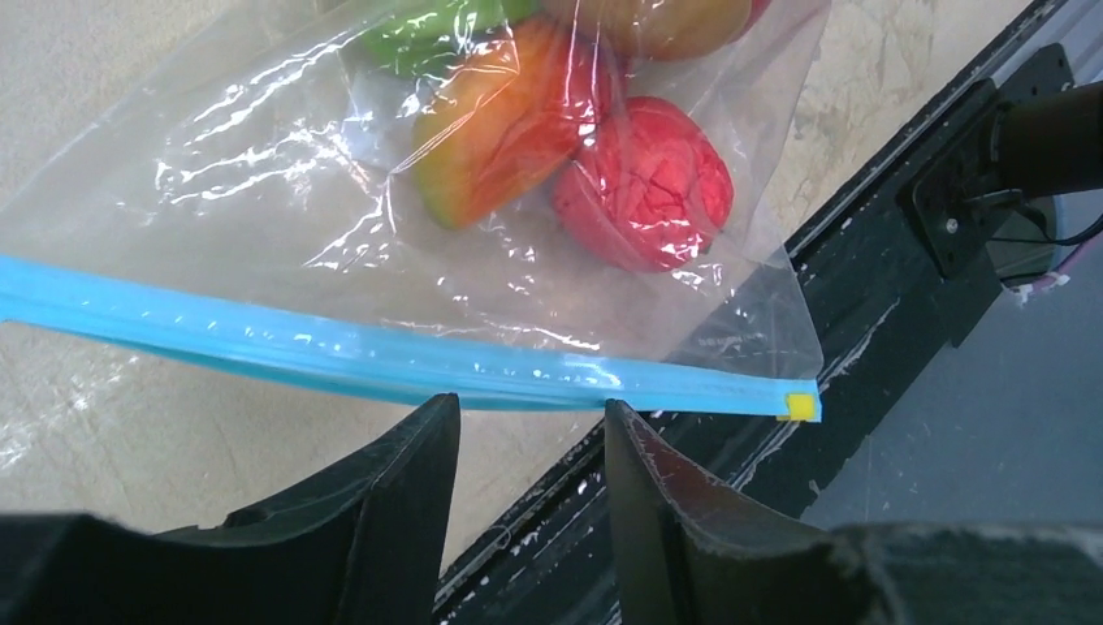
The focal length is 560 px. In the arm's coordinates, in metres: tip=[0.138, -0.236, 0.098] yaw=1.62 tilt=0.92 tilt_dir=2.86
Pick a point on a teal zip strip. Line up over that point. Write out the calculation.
Teal zip strip: pixel (311, 352)
Spot straight below the gripper: (531, 407)
Offset right in the image ≈ -0.053 m
Offset up in the image ≈ 0.016 m
Image right, in the arm's axes = (cos(yaw), sin(yaw)) = (cos(1.62), sin(1.62)) = (-0.049, 0.999)
Image up, in the arm's axes = (-sin(yaw), cos(yaw)) = (-0.999, -0.049)
Move = offset right · image right + offset up · image up = -0.053 · (-0.049, 0.999) + 0.016 · (-0.999, -0.049) = (-0.013, -0.054) m
New position = tip + move = (0.138, -0.236) + (-0.013, -0.054) = (0.125, -0.290) m
Distance to move = √((-0.013)² + (-0.054)²) = 0.056 m
Lined up before moving (within 0.02 m)? 0.056 ≥ 0.02, so no
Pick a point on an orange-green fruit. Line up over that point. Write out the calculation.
Orange-green fruit: pixel (511, 116)
Spot straight below the gripper: (531, 407)
Offset right in the image ≈ 0.009 m, ignoring height (the point only appears left of the landing spot because of the viewpoint)
Offset up in the image ≈ 0.093 m
Image right, in the arm's axes = (cos(yaw), sin(yaw)) = (cos(1.62), sin(1.62)) = (-0.049, 0.999)
Image up, in the arm's axes = (-sin(yaw), cos(yaw)) = (-0.999, -0.049)
Move = offset right · image right + offset up · image up = 0.009 · (-0.049, 0.999) + 0.093 · (-0.999, -0.049) = (-0.093, 0.004) m
New position = tip + move = (0.138, -0.236) + (-0.093, 0.004) = (0.045, -0.232) m
Distance to move = √((-0.093)² + 0.004²) = 0.093 m
Lined up before moving (within 0.02 m)? 0.093 ≥ 0.02, so no
